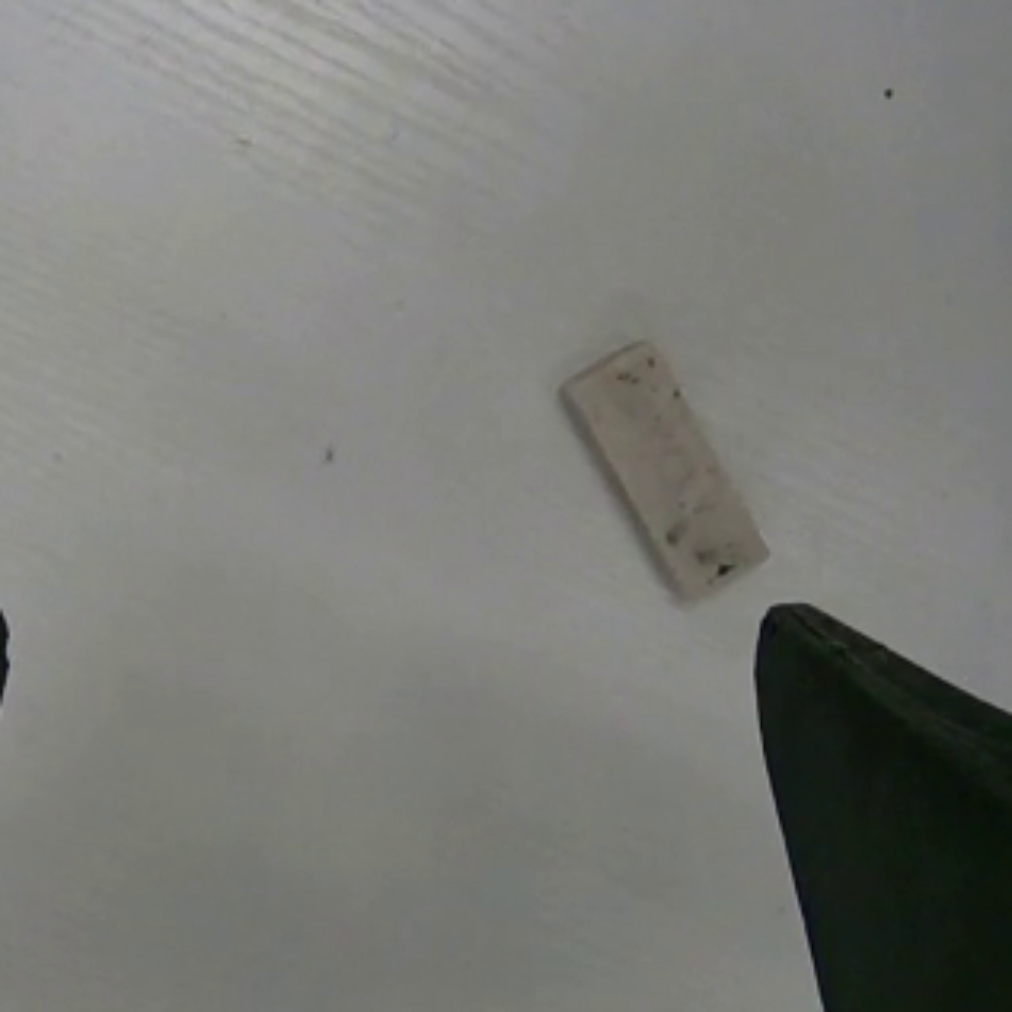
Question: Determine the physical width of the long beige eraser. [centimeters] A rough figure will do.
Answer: ~2cm

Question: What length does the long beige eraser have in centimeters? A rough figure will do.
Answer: ~5cm

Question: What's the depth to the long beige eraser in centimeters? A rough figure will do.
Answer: ~26cm

